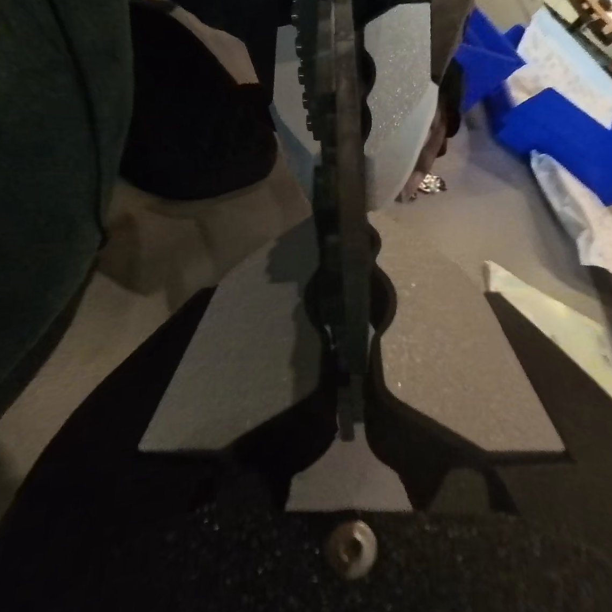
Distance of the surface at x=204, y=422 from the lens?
About 73mm.
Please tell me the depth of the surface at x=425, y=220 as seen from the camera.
About 408mm.
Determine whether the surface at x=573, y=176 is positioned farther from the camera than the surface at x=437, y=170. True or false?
True.
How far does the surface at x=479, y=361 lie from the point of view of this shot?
About 77mm.
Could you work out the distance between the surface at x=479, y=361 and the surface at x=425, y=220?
About 357mm.
